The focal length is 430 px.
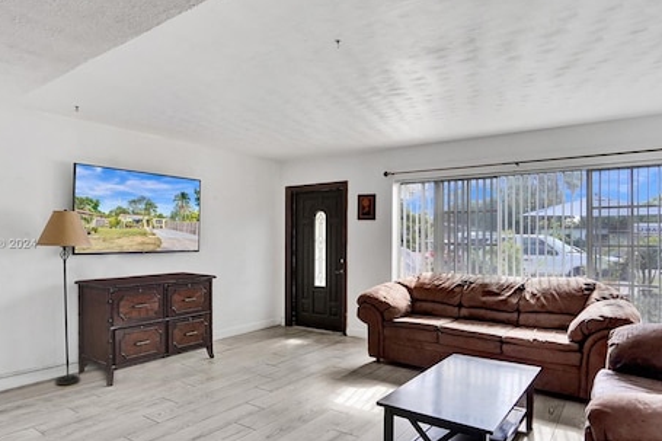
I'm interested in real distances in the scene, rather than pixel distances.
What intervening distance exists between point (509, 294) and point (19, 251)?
4.56 m

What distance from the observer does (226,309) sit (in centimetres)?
545

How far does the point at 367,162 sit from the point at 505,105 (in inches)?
86.2

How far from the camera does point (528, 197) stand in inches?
181

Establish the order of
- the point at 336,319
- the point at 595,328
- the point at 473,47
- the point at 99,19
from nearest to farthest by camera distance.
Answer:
the point at 99,19 < the point at 473,47 < the point at 595,328 < the point at 336,319

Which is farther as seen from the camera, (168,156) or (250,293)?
(250,293)

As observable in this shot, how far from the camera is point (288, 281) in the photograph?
20.2 ft

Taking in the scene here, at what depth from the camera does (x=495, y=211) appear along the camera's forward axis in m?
4.76

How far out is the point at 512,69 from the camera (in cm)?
289

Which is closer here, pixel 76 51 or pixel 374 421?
pixel 76 51

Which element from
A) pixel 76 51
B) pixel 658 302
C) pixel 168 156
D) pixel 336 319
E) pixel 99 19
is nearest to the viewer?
pixel 99 19

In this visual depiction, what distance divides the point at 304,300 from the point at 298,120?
2909mm

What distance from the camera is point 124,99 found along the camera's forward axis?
3.46 m

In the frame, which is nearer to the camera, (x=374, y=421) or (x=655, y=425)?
(x=655, y=425)

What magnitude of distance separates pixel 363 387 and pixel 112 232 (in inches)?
111

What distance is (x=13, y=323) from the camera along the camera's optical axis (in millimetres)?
3553

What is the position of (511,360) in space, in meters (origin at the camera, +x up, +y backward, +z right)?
(-1.21, -3.69, 1.55)

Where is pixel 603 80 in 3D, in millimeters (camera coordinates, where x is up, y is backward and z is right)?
(961, -3112, 1885)

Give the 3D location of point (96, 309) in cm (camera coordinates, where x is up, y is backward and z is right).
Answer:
(-80, -373, -210)

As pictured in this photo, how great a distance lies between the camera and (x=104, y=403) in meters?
3.16

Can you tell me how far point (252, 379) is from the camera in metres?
3.76

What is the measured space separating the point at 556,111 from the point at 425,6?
2285mm

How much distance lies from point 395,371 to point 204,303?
2.06 m
